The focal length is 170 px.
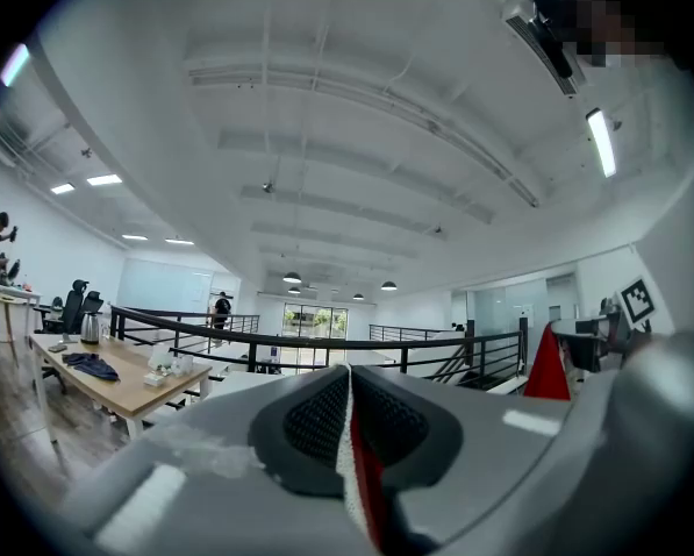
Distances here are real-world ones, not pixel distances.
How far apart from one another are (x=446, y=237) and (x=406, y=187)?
110.62 inches

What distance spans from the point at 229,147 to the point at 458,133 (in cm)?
317.0

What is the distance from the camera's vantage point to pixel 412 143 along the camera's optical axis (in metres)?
2.044

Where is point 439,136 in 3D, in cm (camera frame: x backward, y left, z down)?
(-165.1, -114.7, -173.4)

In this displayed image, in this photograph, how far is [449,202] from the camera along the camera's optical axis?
3.007 metres

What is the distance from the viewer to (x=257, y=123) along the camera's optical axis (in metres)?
1.787

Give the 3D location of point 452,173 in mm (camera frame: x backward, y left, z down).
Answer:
(-2458, -1805, -1771)

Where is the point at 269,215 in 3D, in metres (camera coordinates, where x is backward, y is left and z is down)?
(-4.223, 2.048, -1.642)

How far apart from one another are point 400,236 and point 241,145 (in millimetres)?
4428

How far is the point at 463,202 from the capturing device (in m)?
3.085

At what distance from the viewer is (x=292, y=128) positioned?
1928 mm

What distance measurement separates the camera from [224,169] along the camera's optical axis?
2.558 meters

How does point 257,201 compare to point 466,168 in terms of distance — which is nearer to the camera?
point 466,168

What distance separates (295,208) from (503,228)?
4.858 metres

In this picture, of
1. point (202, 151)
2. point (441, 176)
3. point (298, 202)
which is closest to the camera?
point (202, 151)

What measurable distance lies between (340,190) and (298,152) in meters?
1.231

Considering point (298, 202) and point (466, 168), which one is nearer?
point (466, 168)

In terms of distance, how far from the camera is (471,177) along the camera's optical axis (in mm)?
2419

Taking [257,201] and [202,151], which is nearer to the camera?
[202,151]

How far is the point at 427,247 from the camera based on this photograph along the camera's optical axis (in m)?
5.541

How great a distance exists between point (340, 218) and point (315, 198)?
2.860 ft

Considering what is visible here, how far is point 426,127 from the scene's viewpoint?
1.592 meters

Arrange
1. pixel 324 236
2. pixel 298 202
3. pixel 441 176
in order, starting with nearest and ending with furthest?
pixel 441 176
pixel 298 202
pixel 324 236
